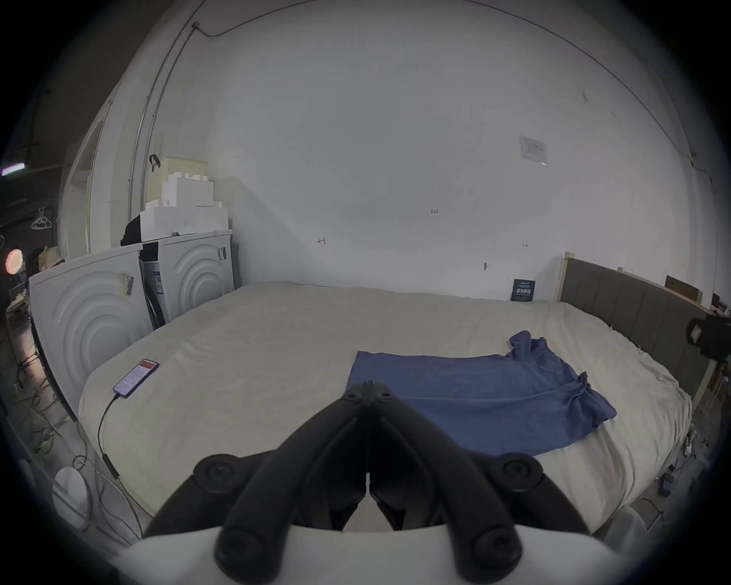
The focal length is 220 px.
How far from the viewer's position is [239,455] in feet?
0.830

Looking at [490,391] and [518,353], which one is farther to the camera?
[518,353]

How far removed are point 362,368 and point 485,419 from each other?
0.306 m

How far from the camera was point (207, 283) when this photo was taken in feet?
3.317

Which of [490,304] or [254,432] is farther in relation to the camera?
[490,304]

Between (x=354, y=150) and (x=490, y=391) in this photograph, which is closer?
(x=490, y=391)

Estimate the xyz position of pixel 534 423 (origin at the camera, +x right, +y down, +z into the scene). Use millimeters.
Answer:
(349, 269, 303)

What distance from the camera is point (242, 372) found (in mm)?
460

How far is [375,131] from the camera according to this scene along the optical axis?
3.376 feet

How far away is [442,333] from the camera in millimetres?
704

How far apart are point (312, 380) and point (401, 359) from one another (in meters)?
0.237

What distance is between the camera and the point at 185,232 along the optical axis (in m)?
0.841

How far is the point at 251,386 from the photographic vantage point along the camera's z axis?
0.419 metres

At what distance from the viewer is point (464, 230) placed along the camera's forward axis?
112.7 centimetres

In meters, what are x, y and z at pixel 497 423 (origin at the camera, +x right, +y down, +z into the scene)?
(0.261, 0.258, 0.327)

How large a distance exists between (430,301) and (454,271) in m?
0.310

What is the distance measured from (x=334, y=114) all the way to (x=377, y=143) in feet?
1.131
